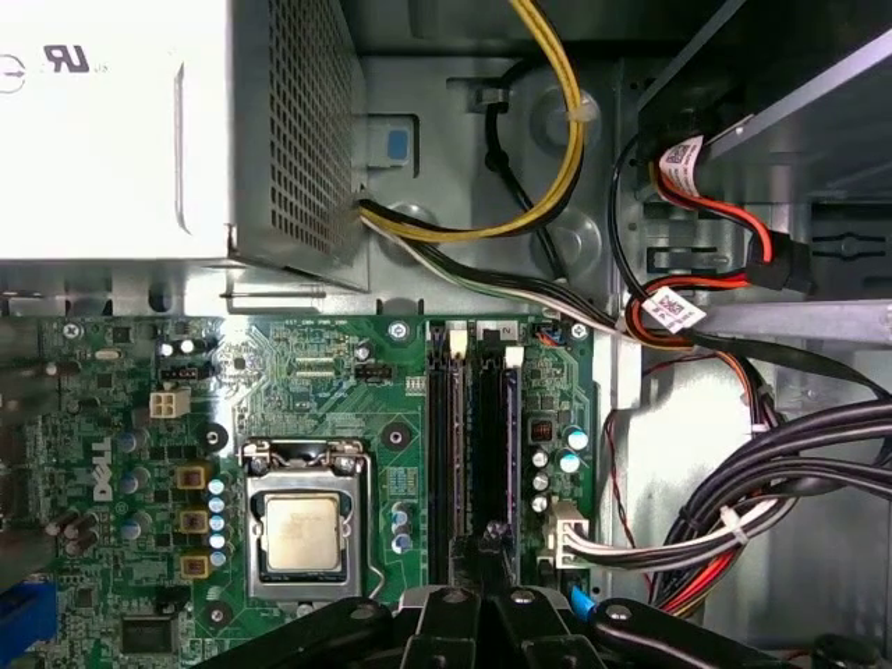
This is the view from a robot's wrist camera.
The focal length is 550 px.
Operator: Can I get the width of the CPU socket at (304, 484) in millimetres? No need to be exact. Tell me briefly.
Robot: Close to 47 mm.
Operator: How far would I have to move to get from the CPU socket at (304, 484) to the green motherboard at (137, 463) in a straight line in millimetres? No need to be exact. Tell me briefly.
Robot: Best guess: 71 mm.
